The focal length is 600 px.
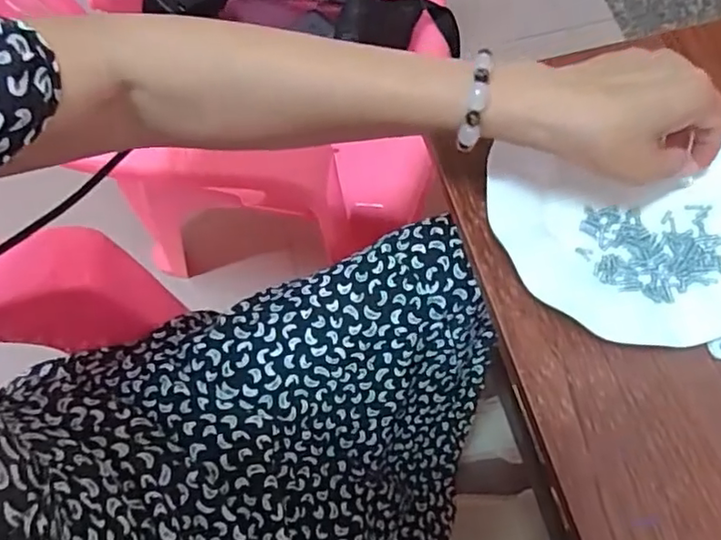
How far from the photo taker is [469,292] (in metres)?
0.482

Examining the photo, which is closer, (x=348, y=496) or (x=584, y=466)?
(x=584, y=466)

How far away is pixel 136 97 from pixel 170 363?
9.15 inches

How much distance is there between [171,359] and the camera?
0.471 metres

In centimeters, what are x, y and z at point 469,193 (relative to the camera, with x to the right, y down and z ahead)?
(7.3, -5.1, 38.9)

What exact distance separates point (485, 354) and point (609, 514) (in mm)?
235

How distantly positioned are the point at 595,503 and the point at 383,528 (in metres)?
0.246

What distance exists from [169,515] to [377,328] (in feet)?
0.621

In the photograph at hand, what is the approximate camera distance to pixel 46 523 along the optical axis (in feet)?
0.851

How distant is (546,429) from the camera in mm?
358

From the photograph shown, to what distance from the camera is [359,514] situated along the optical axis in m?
0.505

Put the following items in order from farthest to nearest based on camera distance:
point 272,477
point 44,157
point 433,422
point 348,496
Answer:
point 433,422, point 348,496, point 272,477, point 44,157

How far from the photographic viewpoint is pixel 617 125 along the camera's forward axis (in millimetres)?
306

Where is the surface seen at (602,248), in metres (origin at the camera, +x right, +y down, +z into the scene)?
(0.156, -0.015, 0.379)

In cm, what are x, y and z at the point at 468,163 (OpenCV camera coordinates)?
(7.1, -7.0, 38.3)

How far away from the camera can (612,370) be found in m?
0.362

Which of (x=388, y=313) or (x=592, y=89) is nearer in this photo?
(x=592, y=89)

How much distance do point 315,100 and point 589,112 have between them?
0.142 m

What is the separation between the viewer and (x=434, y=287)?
475 millimetres

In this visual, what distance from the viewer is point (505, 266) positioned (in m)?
0.381

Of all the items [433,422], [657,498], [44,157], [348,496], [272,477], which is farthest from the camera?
[433,422]

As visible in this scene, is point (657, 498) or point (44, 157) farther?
point (657, 498)

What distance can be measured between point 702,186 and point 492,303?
0.166 meters
